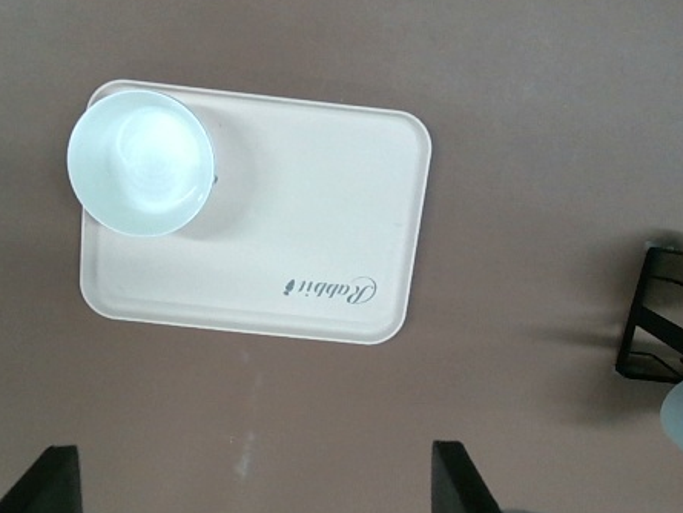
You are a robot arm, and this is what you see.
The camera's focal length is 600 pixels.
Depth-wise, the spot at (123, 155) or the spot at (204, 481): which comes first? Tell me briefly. It's the spot at (123, 155).
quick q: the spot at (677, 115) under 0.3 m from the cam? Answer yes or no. No.
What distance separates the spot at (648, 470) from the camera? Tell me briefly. It's roughly 0.649 m from the lens.
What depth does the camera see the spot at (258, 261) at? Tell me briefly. It's 0.556 m away.
